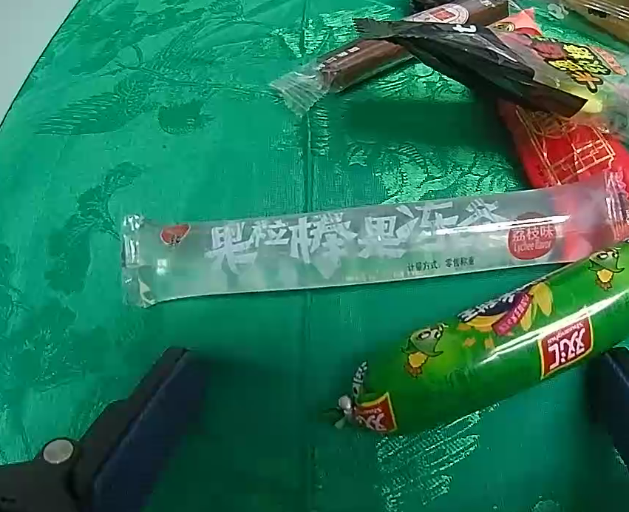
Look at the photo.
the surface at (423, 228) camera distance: 11.2 centimetres
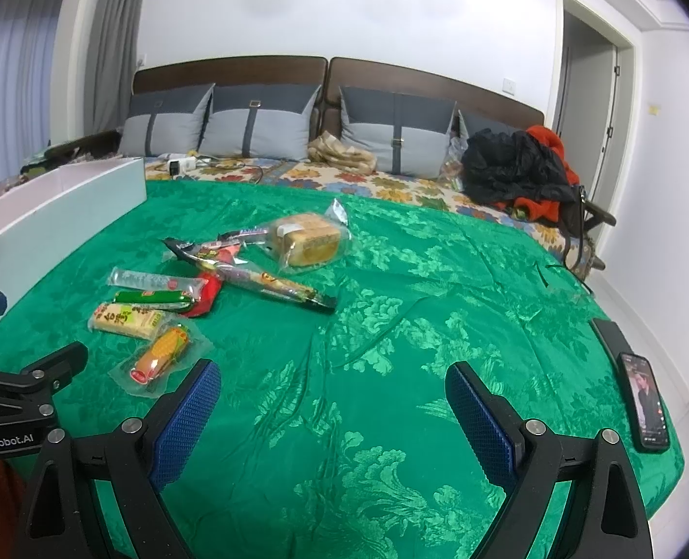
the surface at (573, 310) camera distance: 40.1 centimetres
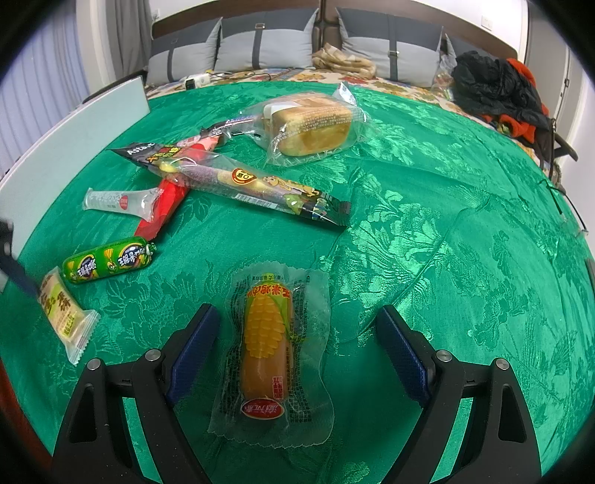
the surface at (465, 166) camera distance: 22.1 centimetres
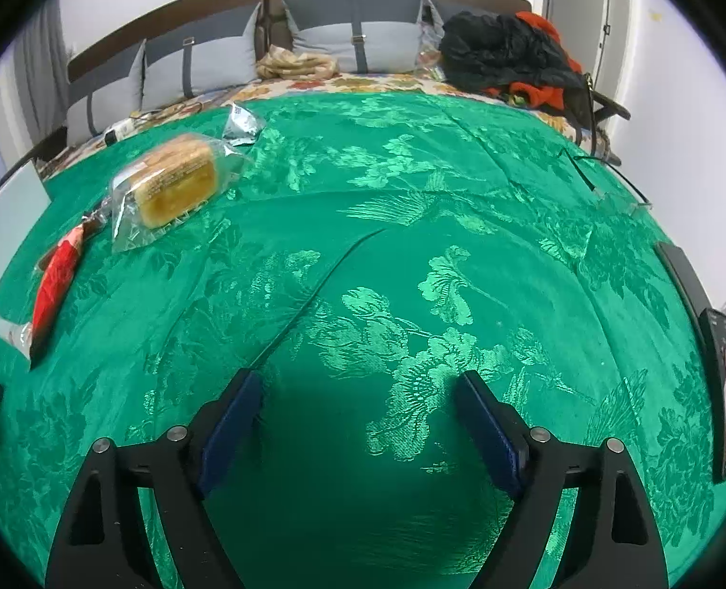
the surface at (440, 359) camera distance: 12.7 centimetres
